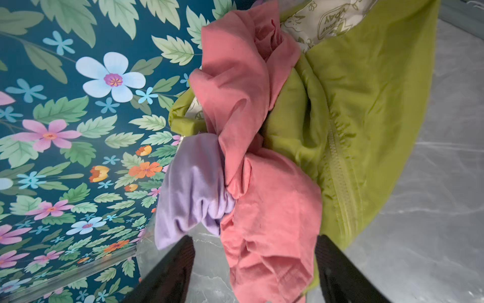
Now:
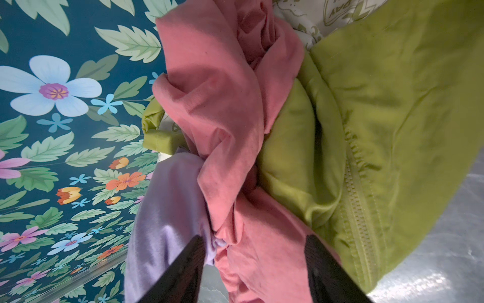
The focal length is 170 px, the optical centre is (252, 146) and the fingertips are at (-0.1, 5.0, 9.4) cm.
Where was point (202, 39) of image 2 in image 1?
[231, 39]
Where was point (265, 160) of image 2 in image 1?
[269, 126]
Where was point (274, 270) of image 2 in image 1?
[271, 200]
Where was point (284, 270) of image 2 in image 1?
[279, 197]
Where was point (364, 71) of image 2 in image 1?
[343, 67]
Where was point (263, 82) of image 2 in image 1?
[270, 70]
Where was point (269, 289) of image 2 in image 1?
[267, 224]
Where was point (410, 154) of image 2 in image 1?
[377, 128]
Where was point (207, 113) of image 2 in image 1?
[231, 86]
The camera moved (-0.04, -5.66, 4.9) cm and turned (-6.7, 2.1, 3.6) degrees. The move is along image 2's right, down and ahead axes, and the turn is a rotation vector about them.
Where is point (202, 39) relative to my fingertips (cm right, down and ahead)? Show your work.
Match in image 1: (231, 39)
Lens distortion: small, but non-square pixels can throw off triangulation
Depth ≈ 12.0 cm
Right of the camera ≈ -3.6 cm
Down from the camera ≈ -7.1 cm
Offset = (right, down, depth) − fingertips = (-3.6, -7.1, 12.0) − (-0.1, 5.0, 9.4) = (-3.5, -12.1, 2.6) cm
Is that point where the fingertips would close? no
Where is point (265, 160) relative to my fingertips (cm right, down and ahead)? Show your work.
Match in image 1: (269, 126)
Lens distortion: small
With the camera's turn undone = (269, 126) rotated by (6.7, -2.1, -3.6) degrees = (261, 105)
Parallax in y = 105 − 160 = -55 px
Pixels from centre = 105 − 146 = -41 px
Depth = (focal length × move down − pixels from centre × move ahead) ÷ parallax = (170 × (-5.66) − (-41) × 4.9) ÷ (-55) = (-962.2 − (-200.9)) ÷ (-55) = -761.3 ÷ (-55) = 13.8 cm
Right of the camera = (x − centre x) × depth ÷ focal length = (265 − 252) × 13.8 ÷ 170 = 1.1 cm
Down from the camera = (y − centre y) × depth ÷ focal length = (160 − 146) × 13.8 ÷ 170 = 1.1 cm
Offset = (right, down, depth) − fingertips = (1.1, 1.1, 13.8) − (-0.1, 5.0, 9.4) = (1.2, -3.9, 4.4) cm
Is that point where the fingertips would close? no
